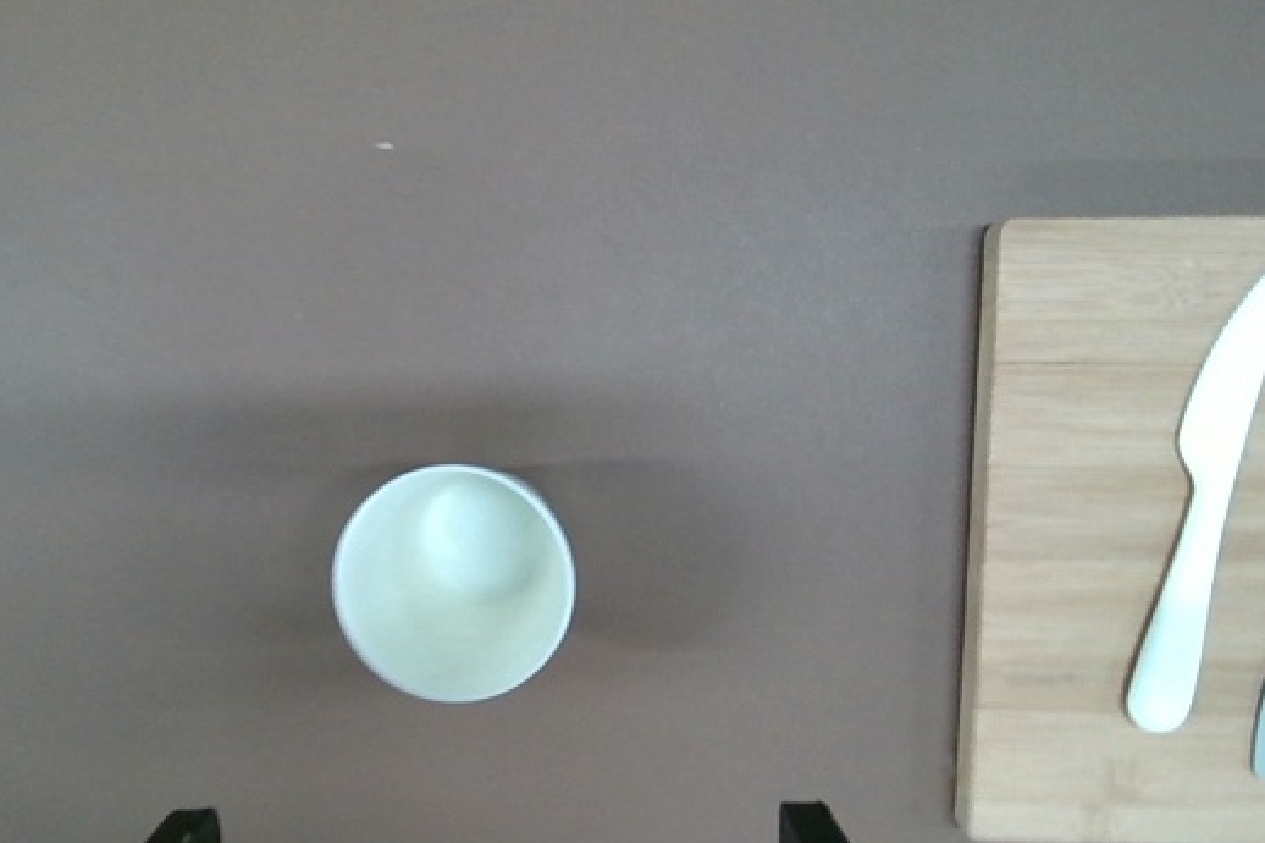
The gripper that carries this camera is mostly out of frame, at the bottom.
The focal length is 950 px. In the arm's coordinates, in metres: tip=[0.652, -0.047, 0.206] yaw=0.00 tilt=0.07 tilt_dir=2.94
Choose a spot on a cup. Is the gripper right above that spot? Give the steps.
Cup: at (455, 582)
Spot straight below the gripper: (552, 621)
Offset right in the image ≈ -0.044 m
Offset up in the image ≈ -0.003 m
Image right, in the arm's axes = (cos(yaw), sin(yaw)) = (cos(0.00), sin(0.00)) = (1.000, 0.000)
Image up, in the arm's axes = (-sin(yaw), cos(yaw)) = (0.000, 1.000)
Move = offset right × image right + offset up × image up = -0.044 × (1.000, 0.000) + (-0.003) × (0.000, 1.000) = (-0.044, -0.003) m
Goal = tip + move = (0.652, -0.047) + (-0.044, -0.003) = (0.608, -0.050) m
Length of the move = √((-0.044)² + (-0.003)²) = 0.044 m
Lined up (within 0.02 m)? 0.044 ≥ 0.02, so no
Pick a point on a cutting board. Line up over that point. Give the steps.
Cutting board: at (1102, 313)
Spot straight below the gripper: (552, 621)
Offset right in the image ≈ 0.196 m
Offset up in the image ≈ 0.098 m
Image right, in the arm's axes = (cos(yaw), sin(yaw)) = (cos(0.00), sin(0.00)) = (1.000, 0.000)
Image up, in the arm's axes = (-sin(yaw), cos(yaw)) = (0.000, 1.000)
Move = offset right × image right + offset up × image up = 0.196 × (1.000, 0.000) + 0.098 × (0.000, 1.000) = (0.196, 0.098) m
Goal = tip + move = (0.652, -0.047) + (0.196, 0.098) = (0.848, 0.051) m
Length of the move = √(0.196² + 0.098²) = 0.219 m
Lined up to begin with (within 0.02 m)? 0.219 ≥ 0.02, so no
